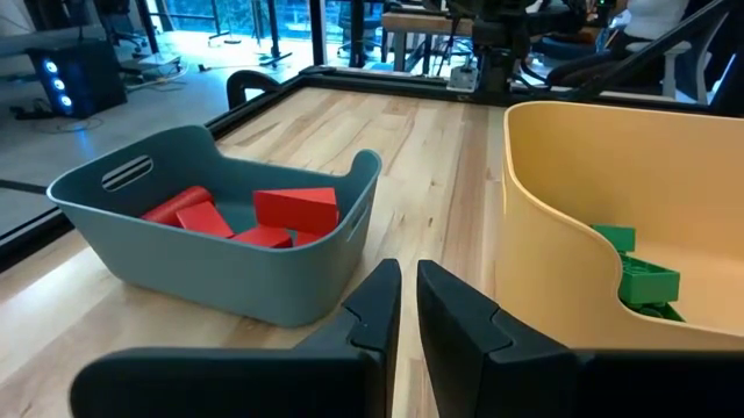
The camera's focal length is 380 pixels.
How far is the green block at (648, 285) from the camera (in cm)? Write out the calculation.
True size ≈ 2.7 cm
Edges: (648, 303), (649, 263)
Size in the image = √((649 − 648)² + (303 − 263)²) = 40 px
Distance from the camera = focal length × true size / size in the image = 380 × 2.7 / 40 = 25.6 cm
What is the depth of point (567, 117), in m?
0.30
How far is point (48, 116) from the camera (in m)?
2.54
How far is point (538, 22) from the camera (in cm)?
61.7
